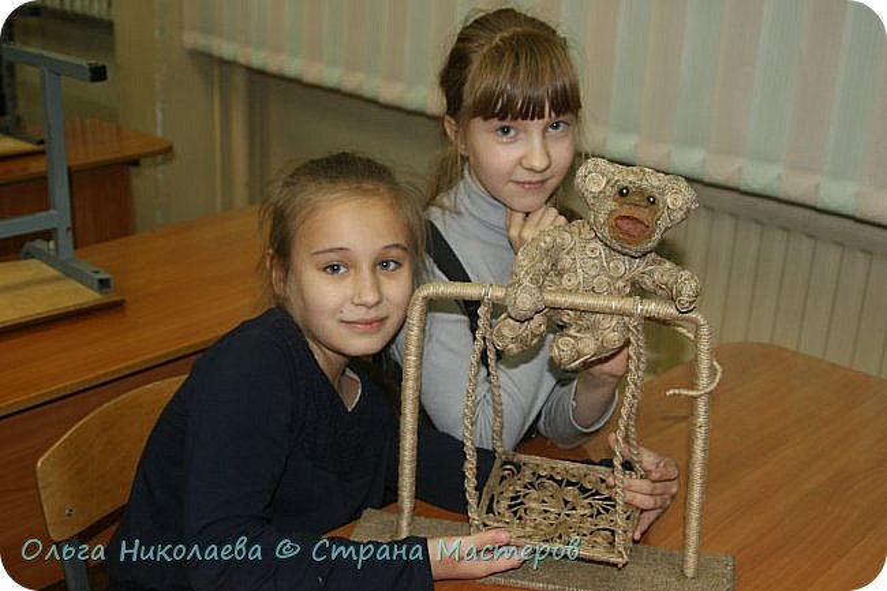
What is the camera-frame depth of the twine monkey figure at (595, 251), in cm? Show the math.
Edge pixels: (595, 158), (595, 361)
Actual size across the view ≈ 18.8 cm
Apparent size = 361 - 158 = 203 px
Focal length ≈ 1010 px
Depth = focal length * actual size / apparent size = 1010 * 18.8 / 203 = 93.5 cm
